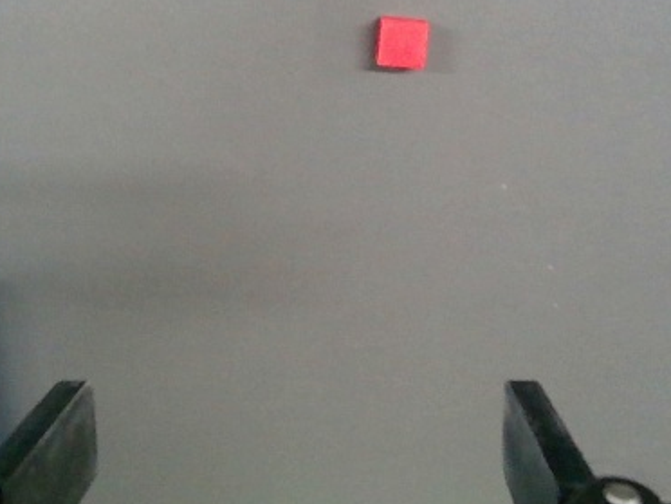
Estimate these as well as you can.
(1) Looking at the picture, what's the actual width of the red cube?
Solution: around 3.8 cm
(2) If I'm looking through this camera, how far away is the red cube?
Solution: around 54.4 cm
